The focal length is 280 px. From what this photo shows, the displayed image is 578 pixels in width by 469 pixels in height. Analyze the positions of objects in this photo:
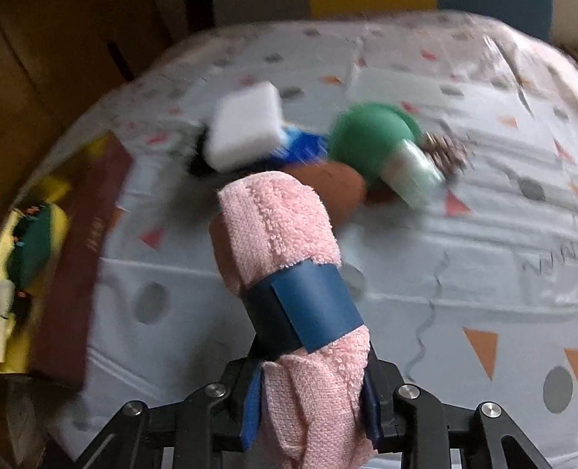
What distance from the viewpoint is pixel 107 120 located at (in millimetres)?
462

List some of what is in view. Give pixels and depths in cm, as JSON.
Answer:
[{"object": "rolled pink towel", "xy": [288, 310], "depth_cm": 9.0}, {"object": "tablecloth", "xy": [518, 265], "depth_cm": 14.7}]

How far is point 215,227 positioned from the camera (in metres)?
0.12

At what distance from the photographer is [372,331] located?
0.480 ft

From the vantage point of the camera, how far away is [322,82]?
1.048ft

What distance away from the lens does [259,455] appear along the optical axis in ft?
0.38

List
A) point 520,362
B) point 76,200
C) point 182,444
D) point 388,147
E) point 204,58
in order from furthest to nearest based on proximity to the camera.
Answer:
1. point 204,58
2. point 76,200
3. point 388,147
4. point 520,362
5. point 182,444

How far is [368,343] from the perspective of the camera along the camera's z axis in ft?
0.30

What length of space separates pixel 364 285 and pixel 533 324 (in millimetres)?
121

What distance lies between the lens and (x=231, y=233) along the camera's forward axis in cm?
10.4

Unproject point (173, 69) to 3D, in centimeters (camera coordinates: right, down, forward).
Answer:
(-26.1, -37.2, 50.5)

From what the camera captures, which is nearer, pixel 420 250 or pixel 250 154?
pixel 420 250

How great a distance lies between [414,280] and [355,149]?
9.9 centimetres

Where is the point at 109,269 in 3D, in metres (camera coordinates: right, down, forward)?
(-0.160, 0.026, 0.211)

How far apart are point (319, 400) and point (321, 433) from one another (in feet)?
0.04

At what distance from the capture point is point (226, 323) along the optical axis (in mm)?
164

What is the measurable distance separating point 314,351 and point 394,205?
0.466 feet

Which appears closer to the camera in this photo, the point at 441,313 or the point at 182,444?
the point at 182,444
